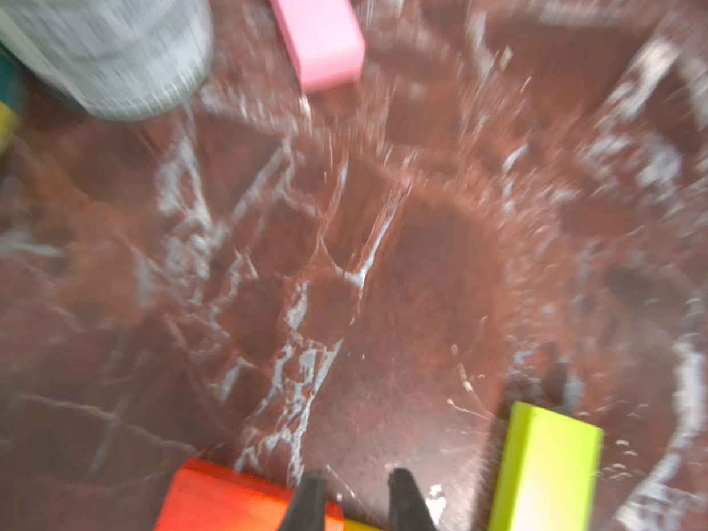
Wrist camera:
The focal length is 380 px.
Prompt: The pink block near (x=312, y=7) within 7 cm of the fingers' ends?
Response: No

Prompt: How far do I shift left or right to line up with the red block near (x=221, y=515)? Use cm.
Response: 4.5 cm to the left

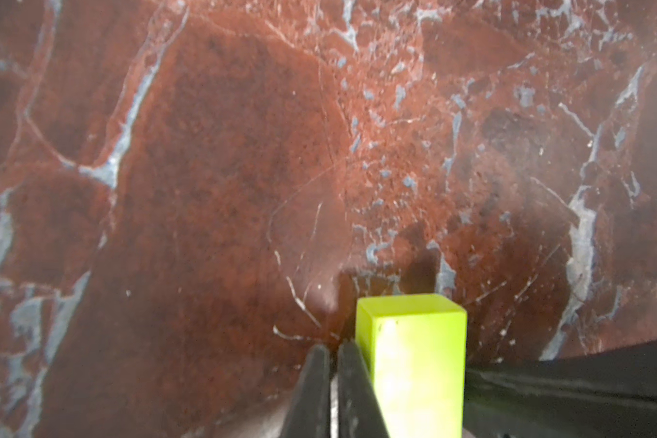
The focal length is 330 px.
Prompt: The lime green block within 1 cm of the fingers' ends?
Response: No

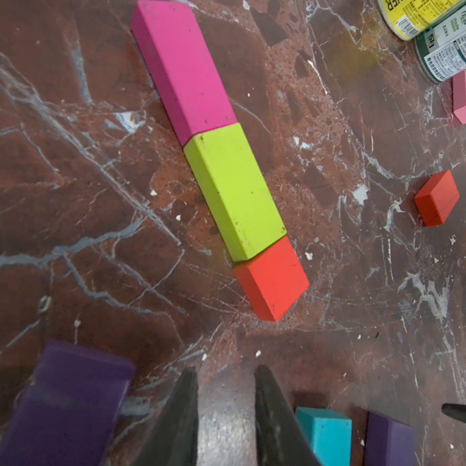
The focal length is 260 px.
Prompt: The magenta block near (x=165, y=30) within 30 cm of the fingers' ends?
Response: Yes

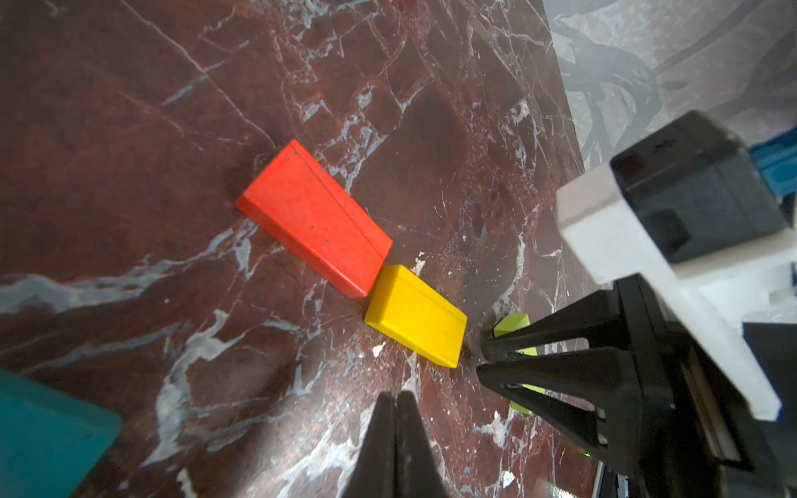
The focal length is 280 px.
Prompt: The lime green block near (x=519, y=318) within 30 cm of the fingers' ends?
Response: Yes

